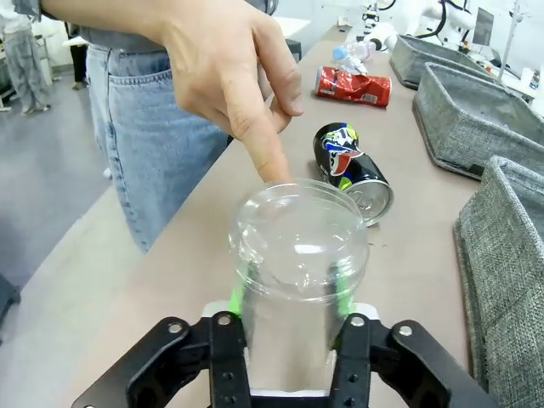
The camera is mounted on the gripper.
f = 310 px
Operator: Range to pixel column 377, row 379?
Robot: About 0.165 m from the camera.
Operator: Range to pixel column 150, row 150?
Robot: About 0.433 m from the camera.
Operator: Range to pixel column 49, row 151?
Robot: About 1.925 m from the camera.
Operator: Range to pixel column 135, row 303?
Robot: About 0.195 m from the camera.
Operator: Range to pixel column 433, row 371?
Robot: About 0.079 m from the camera.
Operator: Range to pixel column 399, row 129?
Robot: About 0.427 m from the camera.
